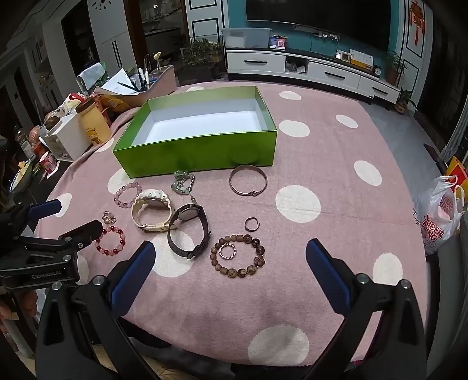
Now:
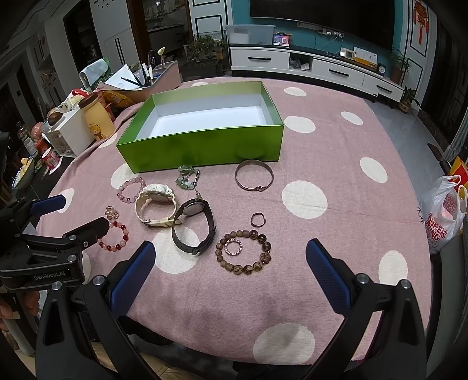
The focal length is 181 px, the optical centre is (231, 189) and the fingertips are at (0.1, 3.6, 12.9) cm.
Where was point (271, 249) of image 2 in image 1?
[265, 253]
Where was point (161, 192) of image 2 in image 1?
[156, 198]
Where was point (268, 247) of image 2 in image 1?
[261, 251]
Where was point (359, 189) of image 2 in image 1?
[353, 192]
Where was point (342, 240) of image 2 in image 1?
[336, 243]
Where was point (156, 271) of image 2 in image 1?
[153, 275]
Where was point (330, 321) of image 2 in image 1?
[324, 323]
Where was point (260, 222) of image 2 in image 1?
[253, 227]
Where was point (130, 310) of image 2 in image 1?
[129, 312]
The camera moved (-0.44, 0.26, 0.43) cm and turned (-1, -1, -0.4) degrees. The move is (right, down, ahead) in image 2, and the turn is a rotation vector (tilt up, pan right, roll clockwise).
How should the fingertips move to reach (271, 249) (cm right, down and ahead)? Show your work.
In image 1: (265, 253)
Lens distortion: small
Without the rotation = (265, 253) rotated by (1, 1, 0.4) degrees = (268, 250)
Disparity in x = 268 - 271 = -3 px, too small to triangulate
Depth ~ 21.4 cm
Right of the camera ~ 5.0 cm
Down from the camera ~ 7.5 cm
Offset = (right, down, depth) - fingertips = (5.0, 7.5, 21.4) - (0.1, 3.6, 12.9) = (4.9, 3.9, 8.5) cm
Between the fingers? no
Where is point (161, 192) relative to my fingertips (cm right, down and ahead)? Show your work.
In image 1: (156, 198)
Lens distortion: small
Without the rotation = (156, 198) rotated by (1, 1, 0.4) degrees = (160, 194)
Disparity in y = 194 - 192 = 2 px, too small to triangulate
Depth ~ 23.8 cm
Right of the camera ~ -9.8 cm
Down from the camera ~ 0.4 cm
Offset = (right, down, depth) - fingertips = (-9.8, 0.4, 23.8) - (0.1, 3.6, 12.9) = (-9.9, -3.2, 10.9) cm
Between the fingers? no
